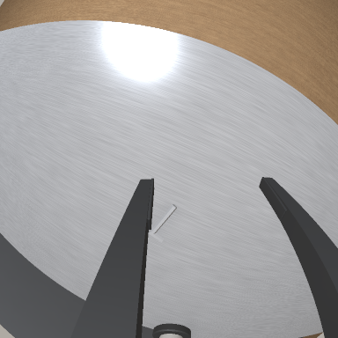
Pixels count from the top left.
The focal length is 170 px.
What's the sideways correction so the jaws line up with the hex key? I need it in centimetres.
left: 3.3 cm
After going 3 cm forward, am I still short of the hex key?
yep
